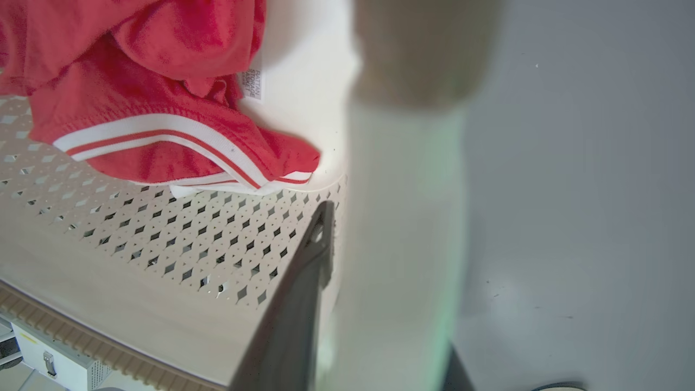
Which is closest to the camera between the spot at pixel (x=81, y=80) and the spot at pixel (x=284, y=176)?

the spot at pixel (x=81, y=80)

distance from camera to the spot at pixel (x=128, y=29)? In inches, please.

5.8 inches

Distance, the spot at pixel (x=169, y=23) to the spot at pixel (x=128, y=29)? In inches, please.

0.9 inches

